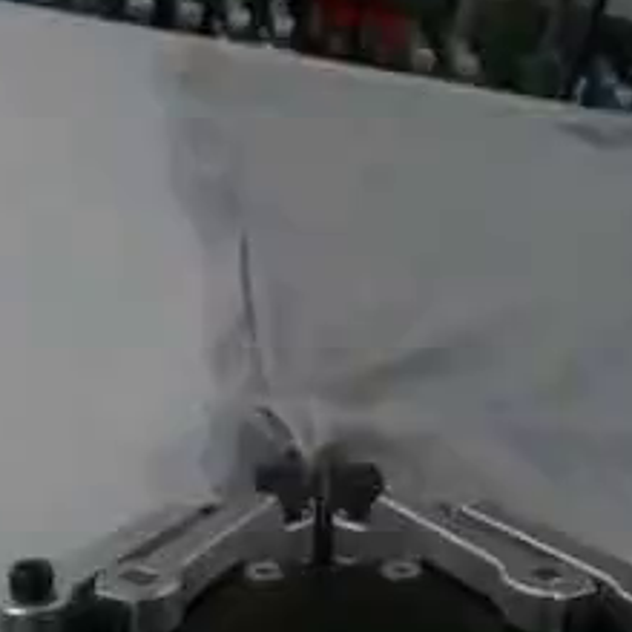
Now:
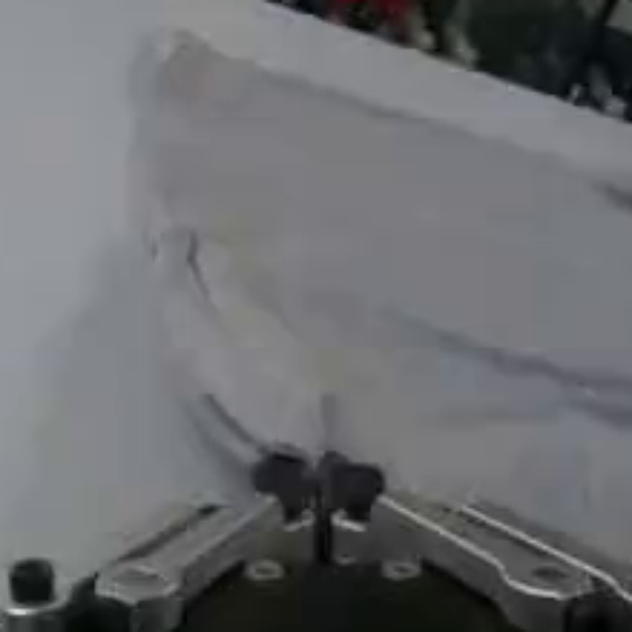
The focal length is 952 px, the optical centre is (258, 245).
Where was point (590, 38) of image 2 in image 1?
[587, 32]
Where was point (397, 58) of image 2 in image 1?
[399, 76]
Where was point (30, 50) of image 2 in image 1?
[37, 127]
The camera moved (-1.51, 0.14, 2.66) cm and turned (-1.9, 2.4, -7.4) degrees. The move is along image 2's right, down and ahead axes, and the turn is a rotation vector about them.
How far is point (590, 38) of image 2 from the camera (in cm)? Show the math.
Match in image 1: (587, 32)
Lens distortion: small
Without the rotation = (587, 32) rotated by (1.9, -2.4, 7.4) degrees = (572, 43)
Shift in x = 572 − 590 = -18 px
Pixels from centre = 572 − 258 = 314 px
Depth = (focal length × move right − pixels from centre × move ahead) / shift = (952 × (-1.51) − 314 × 2.66) / (-18) = (-1437.52 − 835.24) / (-18) = -2272.76 / (-18) = 126.3 cm
